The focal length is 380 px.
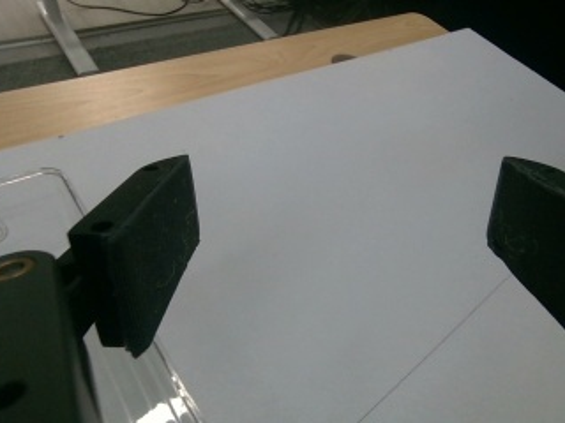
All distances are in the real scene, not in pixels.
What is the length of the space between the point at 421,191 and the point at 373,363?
170 mm

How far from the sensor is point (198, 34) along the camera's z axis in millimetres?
1788

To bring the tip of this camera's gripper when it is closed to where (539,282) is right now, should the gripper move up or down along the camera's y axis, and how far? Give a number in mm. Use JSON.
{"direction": "down", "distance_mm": 21}

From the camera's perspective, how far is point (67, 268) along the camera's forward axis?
0.243 feet

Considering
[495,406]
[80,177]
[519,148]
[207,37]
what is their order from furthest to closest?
[207,37] > [519,148] > [80,177] > [495,406]

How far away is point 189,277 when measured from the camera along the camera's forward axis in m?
0.254

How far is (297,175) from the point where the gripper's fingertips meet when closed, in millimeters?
224

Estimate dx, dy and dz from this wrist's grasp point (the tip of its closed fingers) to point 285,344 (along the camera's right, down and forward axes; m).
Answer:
(-0.013, 0.086, 0.127)

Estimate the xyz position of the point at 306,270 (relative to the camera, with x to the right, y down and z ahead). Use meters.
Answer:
(0.017, 0.042, 0.270)

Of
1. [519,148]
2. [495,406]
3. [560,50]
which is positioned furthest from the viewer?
[560,50]

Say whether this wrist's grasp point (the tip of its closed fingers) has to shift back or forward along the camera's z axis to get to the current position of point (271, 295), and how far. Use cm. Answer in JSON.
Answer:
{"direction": "forward", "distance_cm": 14.7}

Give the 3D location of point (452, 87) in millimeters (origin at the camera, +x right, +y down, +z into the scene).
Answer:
(218, -160, 470)

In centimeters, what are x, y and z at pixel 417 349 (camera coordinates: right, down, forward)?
(8.9, 9.1, 24.4)

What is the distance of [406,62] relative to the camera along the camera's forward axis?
1.611 feet

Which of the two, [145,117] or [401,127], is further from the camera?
[401,127]

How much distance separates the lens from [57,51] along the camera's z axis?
5.076 feet

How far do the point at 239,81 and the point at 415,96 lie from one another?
0.681 feet

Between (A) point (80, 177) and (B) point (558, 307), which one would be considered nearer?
(B) point (558, 307)

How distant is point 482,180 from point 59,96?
0.421m

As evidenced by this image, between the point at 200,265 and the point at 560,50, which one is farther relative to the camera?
the point at 560,50

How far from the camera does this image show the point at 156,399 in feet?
0.677

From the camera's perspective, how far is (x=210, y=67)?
0.455 m

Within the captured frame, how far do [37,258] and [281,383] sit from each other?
179 millimetres

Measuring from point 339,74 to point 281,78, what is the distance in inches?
2.89

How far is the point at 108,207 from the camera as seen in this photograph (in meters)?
0.080

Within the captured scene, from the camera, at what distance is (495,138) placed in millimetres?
413

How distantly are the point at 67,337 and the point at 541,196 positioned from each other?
9.4cm
